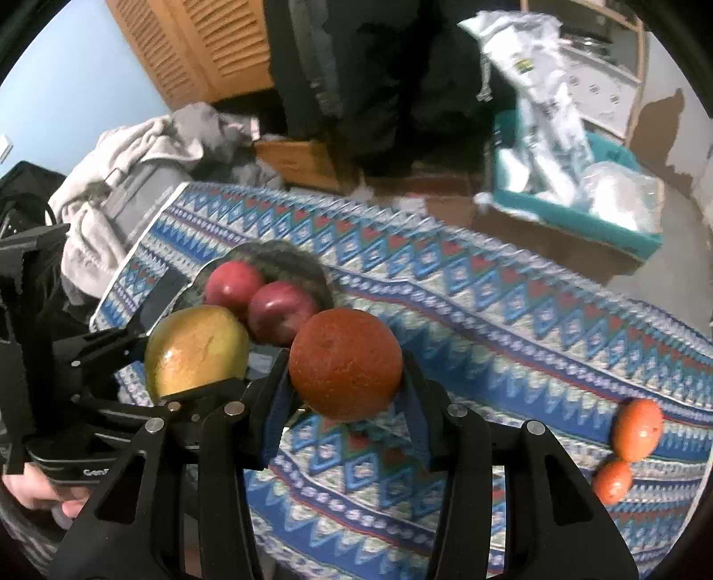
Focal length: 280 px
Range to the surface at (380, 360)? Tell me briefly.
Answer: 9.0 cm or so.
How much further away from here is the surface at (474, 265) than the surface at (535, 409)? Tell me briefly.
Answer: About 6.5 cm further away.
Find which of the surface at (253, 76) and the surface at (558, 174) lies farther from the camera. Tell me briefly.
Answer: The surface at (253, 76).
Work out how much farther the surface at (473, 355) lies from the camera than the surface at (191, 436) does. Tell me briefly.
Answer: 16.8 cm, approximately.
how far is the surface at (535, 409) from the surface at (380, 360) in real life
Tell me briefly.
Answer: roughly 22.2 cm
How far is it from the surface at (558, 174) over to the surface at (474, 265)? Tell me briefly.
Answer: Looks like 28.9 cm.
